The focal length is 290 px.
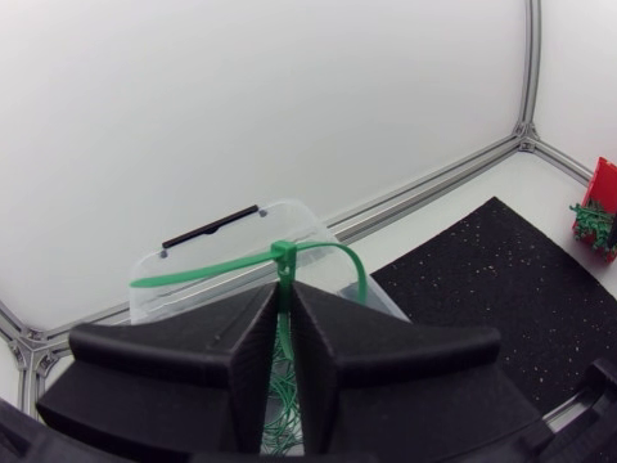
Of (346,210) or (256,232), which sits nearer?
(256,232)

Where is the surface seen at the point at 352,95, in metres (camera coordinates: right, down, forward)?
(0.069, -0.200, 0.398)

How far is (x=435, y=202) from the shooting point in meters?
0.564

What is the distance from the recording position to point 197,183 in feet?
1.199

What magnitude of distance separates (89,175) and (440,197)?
0.624 m

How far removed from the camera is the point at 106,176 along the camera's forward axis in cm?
29.5

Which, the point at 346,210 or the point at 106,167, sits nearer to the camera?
the point at 106,167

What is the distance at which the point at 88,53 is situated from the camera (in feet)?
0.666

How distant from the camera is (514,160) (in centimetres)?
65.1

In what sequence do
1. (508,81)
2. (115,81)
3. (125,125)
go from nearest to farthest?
(115,81), (125,125), (508,81)

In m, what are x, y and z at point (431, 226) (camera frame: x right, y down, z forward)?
(0.230, -0.005, 0.512)

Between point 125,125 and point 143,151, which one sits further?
point 143,151

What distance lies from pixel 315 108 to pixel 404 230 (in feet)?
0.891

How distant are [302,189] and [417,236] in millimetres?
224

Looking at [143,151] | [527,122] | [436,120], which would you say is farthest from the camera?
[527,122]

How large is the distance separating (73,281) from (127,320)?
10.9 cm

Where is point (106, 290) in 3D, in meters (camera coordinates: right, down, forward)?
(-0.321, 0.101, 0.380)

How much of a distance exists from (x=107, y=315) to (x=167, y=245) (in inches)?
10.30

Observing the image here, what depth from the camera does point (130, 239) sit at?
35.9cm

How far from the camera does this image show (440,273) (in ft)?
1.375

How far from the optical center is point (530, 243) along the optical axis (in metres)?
0.425

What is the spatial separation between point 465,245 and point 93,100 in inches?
22.91

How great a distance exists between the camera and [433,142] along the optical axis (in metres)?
0.540
